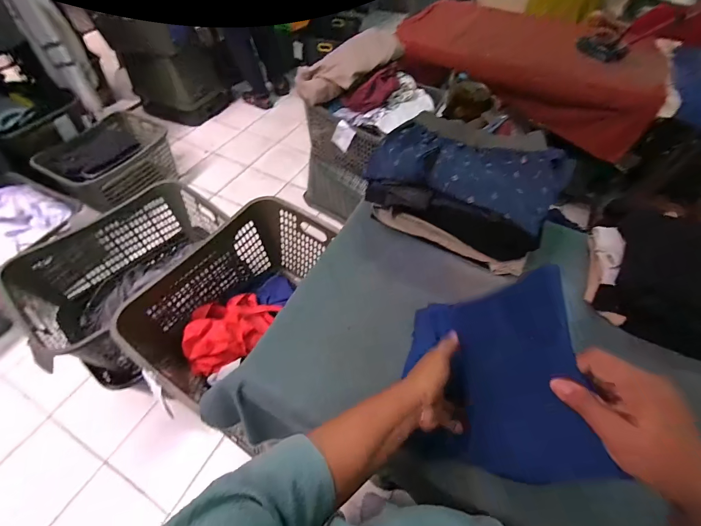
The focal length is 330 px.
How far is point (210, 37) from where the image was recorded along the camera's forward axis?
7.138 ft

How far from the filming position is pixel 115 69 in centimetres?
214.6

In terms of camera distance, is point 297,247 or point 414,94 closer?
point 297,247

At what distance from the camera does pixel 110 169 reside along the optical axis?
65.35 inches

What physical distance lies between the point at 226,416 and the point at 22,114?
1914 mm

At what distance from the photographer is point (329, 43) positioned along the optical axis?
7.996 ft

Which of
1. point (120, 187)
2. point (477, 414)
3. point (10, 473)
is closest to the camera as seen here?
point (477, 414)

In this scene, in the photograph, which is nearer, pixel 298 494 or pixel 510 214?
pixel 298 494

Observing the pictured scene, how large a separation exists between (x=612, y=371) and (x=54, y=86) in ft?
7.633

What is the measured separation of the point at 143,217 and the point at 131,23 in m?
1.615

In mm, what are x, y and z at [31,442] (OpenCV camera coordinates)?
(-1075, 606, 1103)

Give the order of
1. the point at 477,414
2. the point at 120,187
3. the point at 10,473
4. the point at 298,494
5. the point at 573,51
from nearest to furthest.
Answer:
the point at 298,494, the point at 477,414, the point at 10,473, the point at 573,51, the point at 120,187

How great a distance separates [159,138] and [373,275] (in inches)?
63.99

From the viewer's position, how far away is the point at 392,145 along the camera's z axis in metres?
0.615

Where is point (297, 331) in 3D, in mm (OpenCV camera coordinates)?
(-87, 111, 533)

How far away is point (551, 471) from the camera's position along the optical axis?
0.330m

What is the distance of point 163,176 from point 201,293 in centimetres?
106.4

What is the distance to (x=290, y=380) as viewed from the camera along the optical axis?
50.6cm

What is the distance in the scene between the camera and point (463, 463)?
458mm

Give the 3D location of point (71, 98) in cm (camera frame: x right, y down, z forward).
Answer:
(-138.7, -81.8, 162.6)

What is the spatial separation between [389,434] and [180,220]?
1169 mm

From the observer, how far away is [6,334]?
1334 mm

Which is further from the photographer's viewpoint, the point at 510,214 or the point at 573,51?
the point at 573,51
